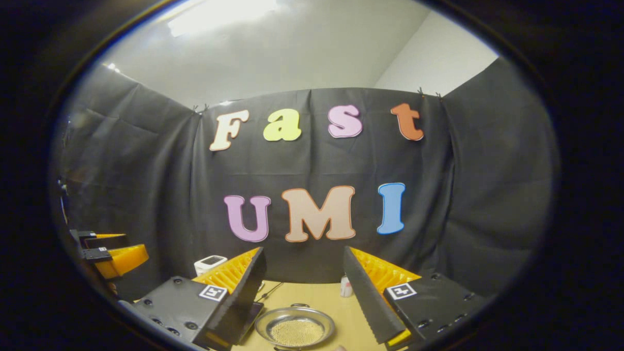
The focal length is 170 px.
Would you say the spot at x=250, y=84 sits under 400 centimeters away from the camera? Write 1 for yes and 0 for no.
1
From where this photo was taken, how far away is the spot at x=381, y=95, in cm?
92.8 centimeters or so.
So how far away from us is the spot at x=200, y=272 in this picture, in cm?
About 56.3 centimeters.
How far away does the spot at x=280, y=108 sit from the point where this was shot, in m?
Looks like 0.994 meters.
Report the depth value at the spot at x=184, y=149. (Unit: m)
0.970 meters.
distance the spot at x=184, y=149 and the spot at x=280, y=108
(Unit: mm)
Looks like 804 millimeters.
